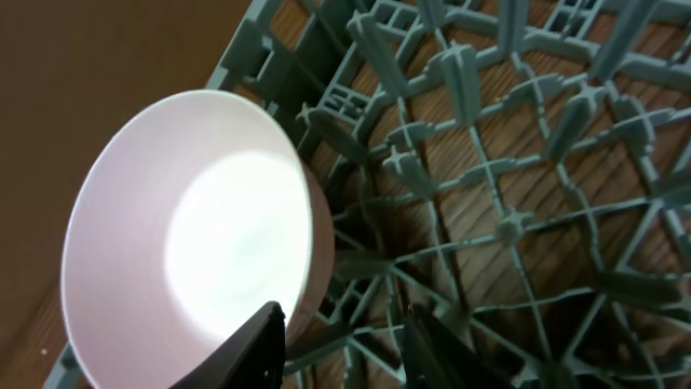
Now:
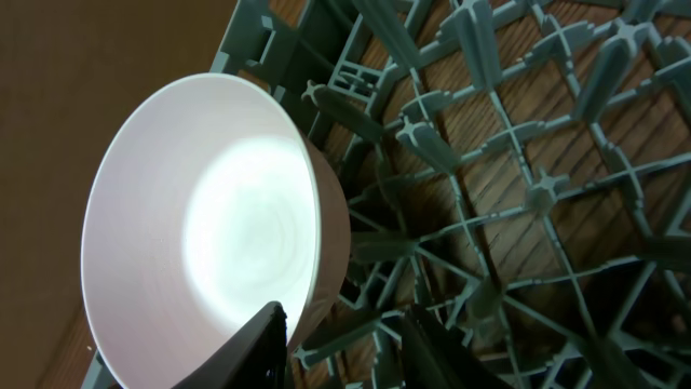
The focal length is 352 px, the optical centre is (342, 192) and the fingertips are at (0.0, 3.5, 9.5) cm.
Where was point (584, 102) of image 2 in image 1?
[552, 145]
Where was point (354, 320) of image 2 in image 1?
[327, 335]
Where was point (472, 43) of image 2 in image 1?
[456, 83]
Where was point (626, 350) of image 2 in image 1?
[577, 374]
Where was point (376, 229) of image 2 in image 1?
[355, 247]
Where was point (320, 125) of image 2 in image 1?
[307, 143]
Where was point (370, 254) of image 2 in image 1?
[349, 271]
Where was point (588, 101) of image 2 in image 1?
[556, 144]
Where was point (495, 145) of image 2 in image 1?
[471, 176]
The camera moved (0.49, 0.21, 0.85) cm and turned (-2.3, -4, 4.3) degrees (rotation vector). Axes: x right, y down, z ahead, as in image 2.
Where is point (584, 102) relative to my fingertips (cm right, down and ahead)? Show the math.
Same point in image 1: (552, 145)
Lens distortion: small
Without the rotation = (552, 145) rotated by (2.3, 4, -4.3) degrees = (584, 111)
Disparity in y = 111 − 102 = 9 px, too small to triangulate
Estimated depth ≈ 15.7 cm
Right of the camera ≈ 11.0 cm
Down from the camera ≈ -4.1 cm
From the fingertips = (right, down, depth) − fingertips = (11.0, -4.1, 15.7) − (0.0, 3.5, 9.5) = (11.0, -7.6, 6.2) cm
Between the fingers? no
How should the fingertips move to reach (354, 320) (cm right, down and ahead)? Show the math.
Same point in image 1: (327, 335)
Lens distortion: small
Without the rotation = (327, 335) rotated by (2.3, 4, -4.3) degrees = (362, 319)
Disparity in x = 362 − 354 = 8 px, too small to triangulate
Estimated depth ≈ 20.7 cm
Right of the camera = (x − centre x) × depth ÷ focal length = (354 − 342) × 20.7 ÷ 352 = 0.7 cm
Down from the camera = (y − centre y) × depth ÷ focal length = (320 − 192) × 20.7 ÷ 352 = 7.5 cm
From the fingertips = (right, down, depth) − fingertips = (0.7, 7.5, 20.7) − (0.0, 3.5, 9.5) = (0.7, 4.0, 11.2) cm
Between the fingers? no
